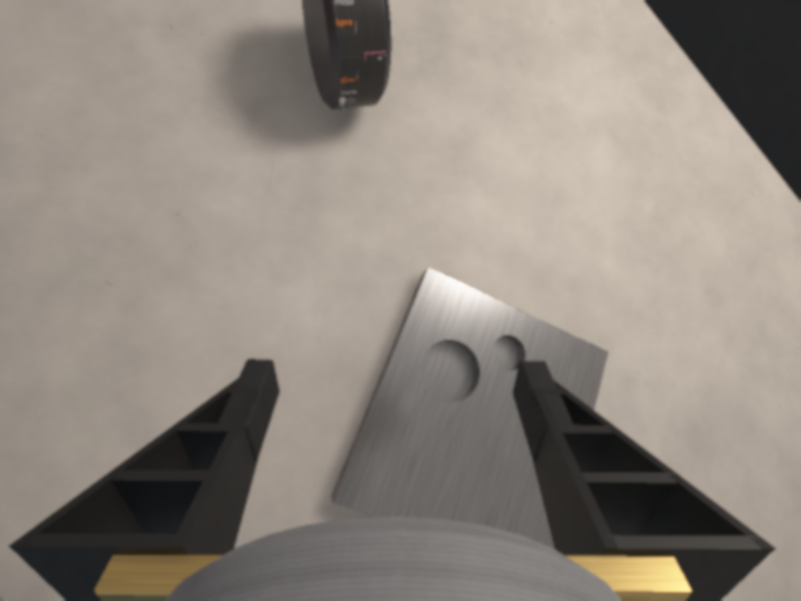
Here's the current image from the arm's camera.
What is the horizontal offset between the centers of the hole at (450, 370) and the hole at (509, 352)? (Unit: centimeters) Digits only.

4.0

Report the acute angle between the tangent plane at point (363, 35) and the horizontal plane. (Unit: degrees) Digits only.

47

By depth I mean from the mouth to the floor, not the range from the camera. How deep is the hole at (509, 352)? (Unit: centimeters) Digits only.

0.9

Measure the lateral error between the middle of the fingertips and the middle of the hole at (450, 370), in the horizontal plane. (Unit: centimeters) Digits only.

5.8

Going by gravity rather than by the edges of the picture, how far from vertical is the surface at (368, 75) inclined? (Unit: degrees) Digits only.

15

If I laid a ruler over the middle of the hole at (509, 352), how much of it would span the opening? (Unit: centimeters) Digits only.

2.3

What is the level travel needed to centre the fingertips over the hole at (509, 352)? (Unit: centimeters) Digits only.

9.8

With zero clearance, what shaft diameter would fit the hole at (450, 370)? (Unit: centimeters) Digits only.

3.8

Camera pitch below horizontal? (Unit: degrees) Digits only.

73

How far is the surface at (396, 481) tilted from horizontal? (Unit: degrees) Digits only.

0

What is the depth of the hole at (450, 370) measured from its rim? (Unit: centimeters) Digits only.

1.1

